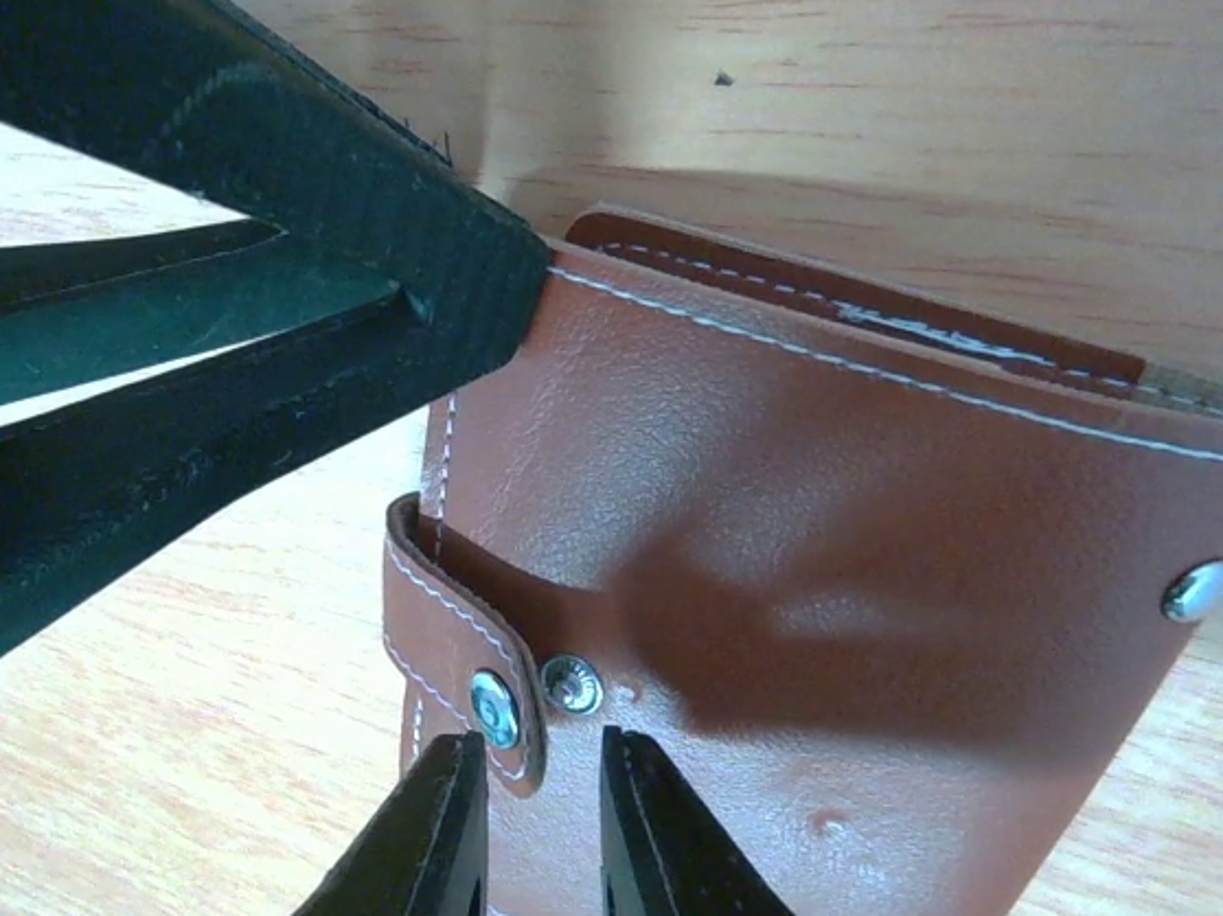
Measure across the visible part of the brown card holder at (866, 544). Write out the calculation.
Actual size: about 8.3 cm
Edges: (388, 531), (1119, 742)
Size in pixels = sqrt((1119 - 388)^2 + (742 - 531)^2) = 761 px
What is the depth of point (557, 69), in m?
0.09
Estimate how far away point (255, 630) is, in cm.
15.8
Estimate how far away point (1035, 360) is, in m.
0.08
